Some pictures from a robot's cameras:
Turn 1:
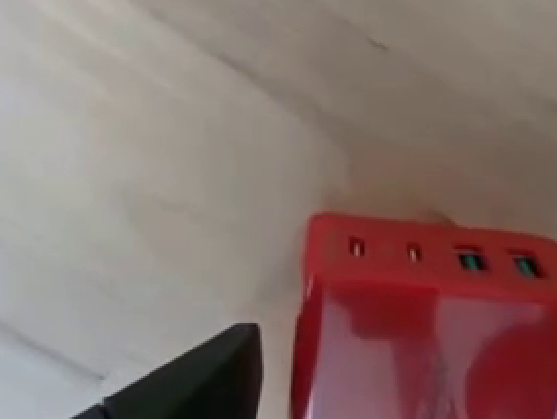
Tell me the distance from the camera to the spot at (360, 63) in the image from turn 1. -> Looks like 10.6 cm.
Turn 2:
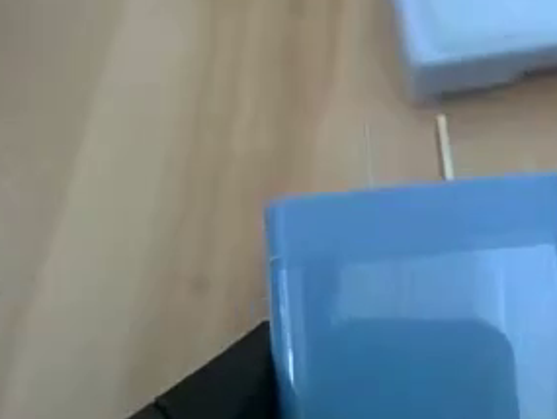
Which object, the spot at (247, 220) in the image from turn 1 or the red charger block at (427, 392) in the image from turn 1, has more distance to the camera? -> The spot at (247, 220) in the image from turn 1 is farther.
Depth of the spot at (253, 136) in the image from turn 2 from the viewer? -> I'd estimate 12.4 cm.
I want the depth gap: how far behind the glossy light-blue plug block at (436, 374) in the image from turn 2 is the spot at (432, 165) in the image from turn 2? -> The spot at (432, 165) in the image from turn 2 sits 3.8 cm further back.
